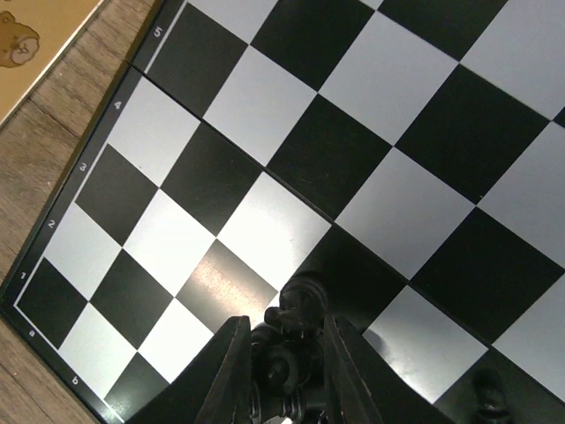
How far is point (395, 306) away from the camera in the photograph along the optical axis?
116 mm

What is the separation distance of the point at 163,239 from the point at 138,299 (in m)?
0.029

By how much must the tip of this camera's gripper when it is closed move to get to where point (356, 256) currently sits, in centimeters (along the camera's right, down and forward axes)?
(2.4, -1.9, 2.3)

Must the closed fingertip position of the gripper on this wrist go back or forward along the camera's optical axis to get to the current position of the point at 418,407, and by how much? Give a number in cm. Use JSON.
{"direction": "back", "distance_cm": 4.3}

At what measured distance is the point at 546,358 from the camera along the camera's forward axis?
10.4 cm

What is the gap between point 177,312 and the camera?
139 millimetres

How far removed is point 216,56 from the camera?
0.419ft

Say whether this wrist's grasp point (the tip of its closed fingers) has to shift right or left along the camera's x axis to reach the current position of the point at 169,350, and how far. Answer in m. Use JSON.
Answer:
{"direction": "left", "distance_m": 0.048}

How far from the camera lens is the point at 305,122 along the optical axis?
120mm

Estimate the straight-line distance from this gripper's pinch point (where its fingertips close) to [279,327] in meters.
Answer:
0.008

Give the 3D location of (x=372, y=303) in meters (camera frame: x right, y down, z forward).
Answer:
(0.031, 0.031, 0.118)

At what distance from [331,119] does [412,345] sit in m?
0.081

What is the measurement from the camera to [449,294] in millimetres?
111

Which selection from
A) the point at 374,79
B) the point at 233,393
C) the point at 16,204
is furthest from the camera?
the point at 16,204

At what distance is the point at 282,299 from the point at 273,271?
0.62 inches

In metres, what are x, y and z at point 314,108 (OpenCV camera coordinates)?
(0.012, -0.036, 0.119)

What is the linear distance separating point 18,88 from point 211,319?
14.9 cm

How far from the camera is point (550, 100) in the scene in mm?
100

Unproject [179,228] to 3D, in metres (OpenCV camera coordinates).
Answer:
(-0.040, 0.007, 0.137)

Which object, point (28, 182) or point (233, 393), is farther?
point (28, 182)

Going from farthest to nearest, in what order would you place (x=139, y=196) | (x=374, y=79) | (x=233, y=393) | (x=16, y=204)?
(x=16, y=204) > (x=139, y=196) > (x=374, y=79) > (x=233, y=393)

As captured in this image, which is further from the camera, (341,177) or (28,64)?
(28,64)

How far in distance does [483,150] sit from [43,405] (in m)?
0.244

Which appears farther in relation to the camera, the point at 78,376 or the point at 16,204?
the point at 16,204

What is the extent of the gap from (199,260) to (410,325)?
8.0 centimetres

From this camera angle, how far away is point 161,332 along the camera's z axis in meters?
0.142

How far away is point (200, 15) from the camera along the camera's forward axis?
12.9 cm
